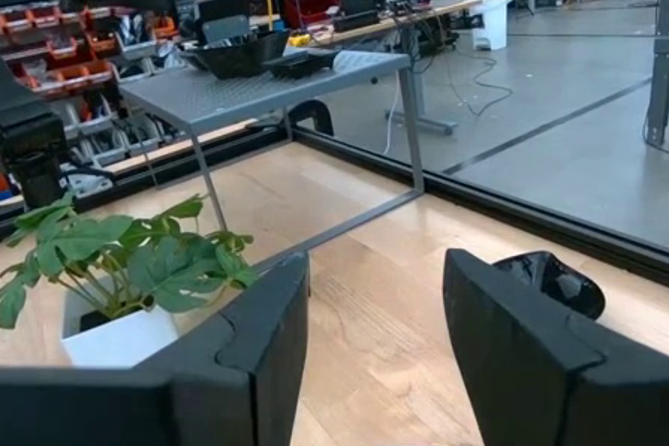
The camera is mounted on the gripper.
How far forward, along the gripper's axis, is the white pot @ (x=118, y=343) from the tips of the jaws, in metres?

approximately 0.171 m

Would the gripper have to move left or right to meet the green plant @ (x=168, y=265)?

left

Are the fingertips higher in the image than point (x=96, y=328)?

yes

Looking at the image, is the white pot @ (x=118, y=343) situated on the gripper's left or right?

left

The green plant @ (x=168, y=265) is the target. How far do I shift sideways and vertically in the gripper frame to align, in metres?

0.108 m left / 0.096 m down

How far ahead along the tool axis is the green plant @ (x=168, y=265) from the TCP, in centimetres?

approximately 16.8 cm

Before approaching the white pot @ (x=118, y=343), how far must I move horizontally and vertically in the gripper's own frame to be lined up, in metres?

0.150 m left / 0.158 m down

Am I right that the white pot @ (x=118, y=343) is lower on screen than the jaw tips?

yes

